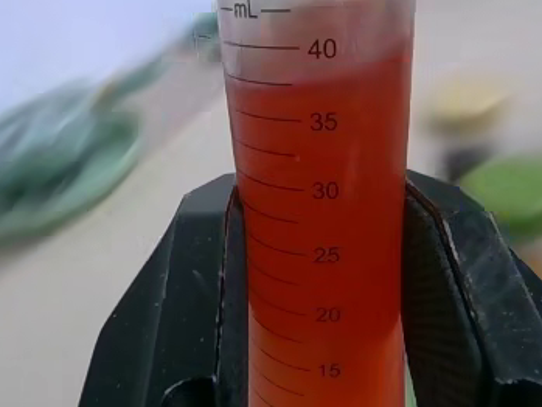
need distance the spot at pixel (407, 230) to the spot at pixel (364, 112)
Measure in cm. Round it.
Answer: That's roughly 2 centimeters.
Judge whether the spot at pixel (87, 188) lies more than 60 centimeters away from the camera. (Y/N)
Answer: N
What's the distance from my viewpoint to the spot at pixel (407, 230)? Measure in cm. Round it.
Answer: About 9 centimeters from the camera.
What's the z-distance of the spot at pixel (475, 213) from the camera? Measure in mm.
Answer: It's about 79 millimeters away.
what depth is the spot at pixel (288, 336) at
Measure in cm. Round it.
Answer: Roughly 9 centimeters.
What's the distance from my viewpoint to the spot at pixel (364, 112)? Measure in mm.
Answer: Around 77 millimeters.
